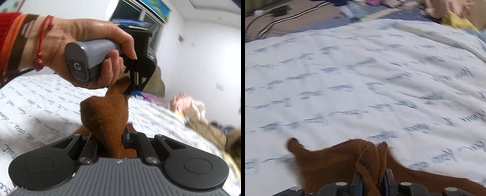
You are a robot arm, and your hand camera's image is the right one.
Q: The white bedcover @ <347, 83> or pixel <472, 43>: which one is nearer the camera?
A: the white bedcover @ <347, 83>
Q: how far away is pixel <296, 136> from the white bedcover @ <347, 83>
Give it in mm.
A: 147 mm
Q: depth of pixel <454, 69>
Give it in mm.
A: 428 mm
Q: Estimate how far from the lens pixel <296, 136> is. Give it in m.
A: 0.310 m
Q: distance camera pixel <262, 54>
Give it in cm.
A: 46.8 cm
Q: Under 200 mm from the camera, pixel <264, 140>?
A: no
